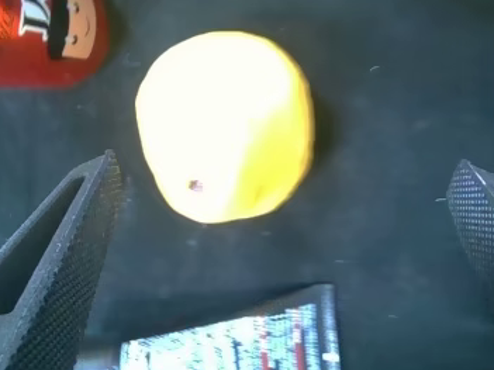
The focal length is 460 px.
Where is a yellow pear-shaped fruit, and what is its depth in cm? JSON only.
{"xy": [223, 106], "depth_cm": 14.2}
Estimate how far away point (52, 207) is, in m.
0.103
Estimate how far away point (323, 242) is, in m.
0.208
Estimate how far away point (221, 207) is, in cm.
13.7
